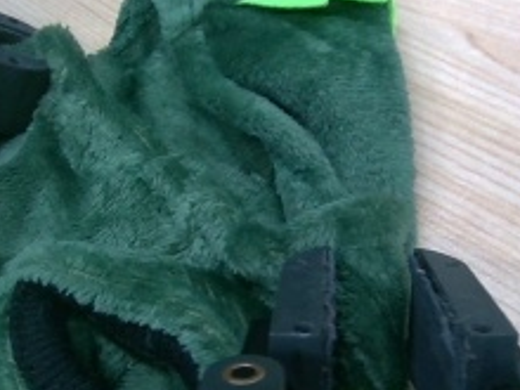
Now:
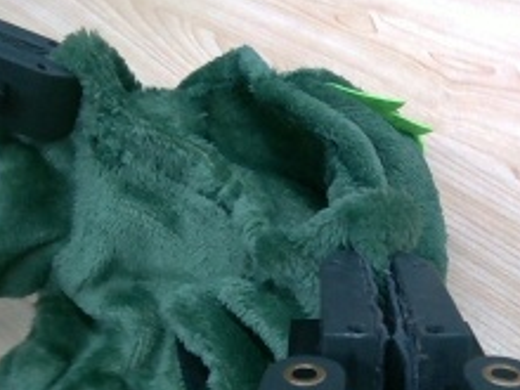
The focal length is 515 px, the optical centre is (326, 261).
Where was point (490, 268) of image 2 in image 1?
[440, 178]
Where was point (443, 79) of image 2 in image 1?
out of view
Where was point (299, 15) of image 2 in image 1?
out of view
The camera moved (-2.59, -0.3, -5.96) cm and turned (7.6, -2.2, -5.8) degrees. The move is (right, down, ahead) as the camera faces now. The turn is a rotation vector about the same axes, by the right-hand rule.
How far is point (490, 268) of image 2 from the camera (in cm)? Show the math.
Same point in image 1: (440, 178)
Lens distortion: small
Without the rotation = (440, 178) rotated by (-7.6, 2.2, 5.8) degrees = (464, 259)
Shift in x = 464 - 490 = -26 px
Pixels from centre = 464 - 326 = 138 px
Depth = (focal length * move right - pixels from centre * move ahead) / shift = (515 * (-2.59) - 138 * (-5.96)) / (-26) = (-1333.85 - (-822.48)) / (-26) = -511.37 / (-26) = 19.7 cm
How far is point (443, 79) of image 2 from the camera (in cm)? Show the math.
Same point in image 1: out of view, so can't triangulate
Depth by eye ≈ 25.4 cm
